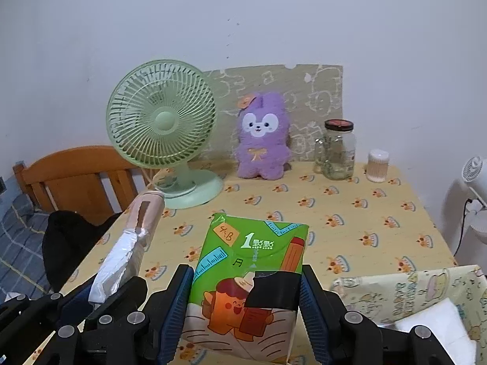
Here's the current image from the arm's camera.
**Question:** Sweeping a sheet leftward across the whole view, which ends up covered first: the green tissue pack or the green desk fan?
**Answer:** the green tissue pack

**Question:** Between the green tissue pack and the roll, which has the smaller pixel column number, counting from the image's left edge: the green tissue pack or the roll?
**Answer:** the roll

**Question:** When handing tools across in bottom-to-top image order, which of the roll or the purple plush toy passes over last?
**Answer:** the purple plush toy

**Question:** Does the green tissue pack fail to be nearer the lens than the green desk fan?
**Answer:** no

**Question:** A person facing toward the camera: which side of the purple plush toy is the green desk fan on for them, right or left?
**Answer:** right

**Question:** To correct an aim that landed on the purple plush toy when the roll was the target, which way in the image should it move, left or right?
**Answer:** left

